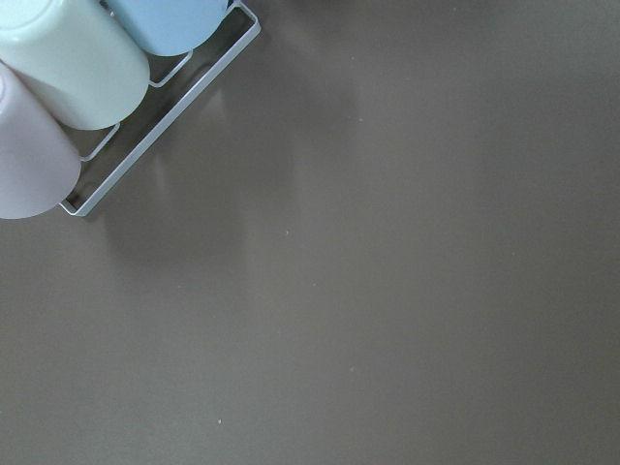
distance camera to the surface at (47,39) (metres) ... 0.25
camera depth of the surface at (24,285) (metres) ... 0.40
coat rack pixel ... can't see any coat rack
camera depth of the rack at (172,118) (metres) ... 0.39
